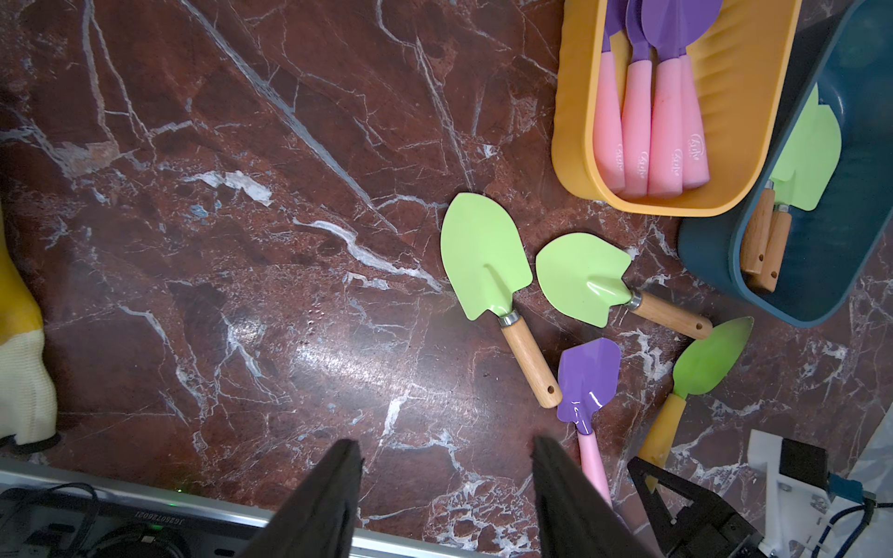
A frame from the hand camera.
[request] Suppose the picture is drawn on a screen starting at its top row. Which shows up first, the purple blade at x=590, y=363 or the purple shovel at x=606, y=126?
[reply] The purple shovel.
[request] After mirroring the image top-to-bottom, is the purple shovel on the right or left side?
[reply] Right.
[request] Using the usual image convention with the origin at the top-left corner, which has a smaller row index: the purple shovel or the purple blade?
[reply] The purple shovel.
